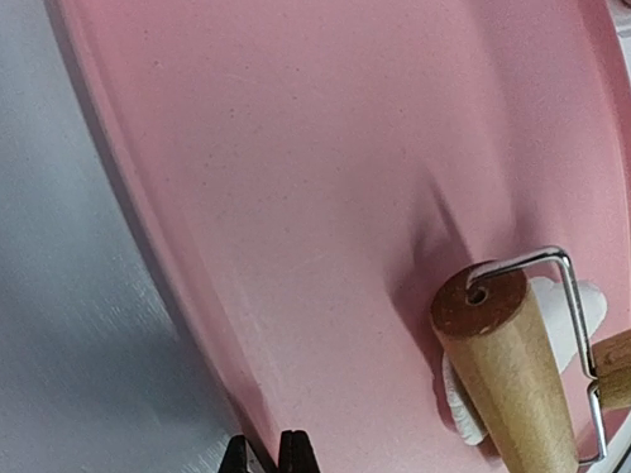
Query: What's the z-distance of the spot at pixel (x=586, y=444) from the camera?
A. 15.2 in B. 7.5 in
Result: B.
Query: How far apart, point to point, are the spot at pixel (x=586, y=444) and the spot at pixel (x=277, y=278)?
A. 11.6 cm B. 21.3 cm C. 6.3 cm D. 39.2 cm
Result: B.
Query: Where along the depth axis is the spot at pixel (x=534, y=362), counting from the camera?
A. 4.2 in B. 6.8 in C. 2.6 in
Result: A.
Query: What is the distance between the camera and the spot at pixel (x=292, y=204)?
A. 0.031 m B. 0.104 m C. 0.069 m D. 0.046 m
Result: B.
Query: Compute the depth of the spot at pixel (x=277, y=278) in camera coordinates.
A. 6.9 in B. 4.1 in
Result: B.
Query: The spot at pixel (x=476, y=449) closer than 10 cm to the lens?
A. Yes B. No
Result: B.
